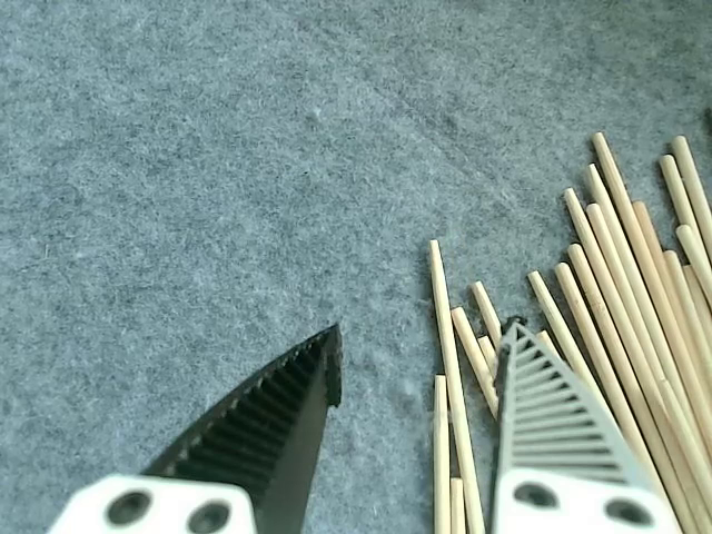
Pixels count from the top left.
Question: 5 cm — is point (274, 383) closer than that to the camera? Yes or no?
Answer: No.

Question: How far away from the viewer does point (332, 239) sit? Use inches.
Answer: Approximately 8.1 in.

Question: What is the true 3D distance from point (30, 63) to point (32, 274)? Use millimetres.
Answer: Approximately 93 mm.

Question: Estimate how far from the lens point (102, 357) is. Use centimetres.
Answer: Approximately 18.9 cm.

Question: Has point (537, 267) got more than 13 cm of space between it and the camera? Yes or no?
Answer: Yes.

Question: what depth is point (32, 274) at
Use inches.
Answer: Approximately 7.6 in.

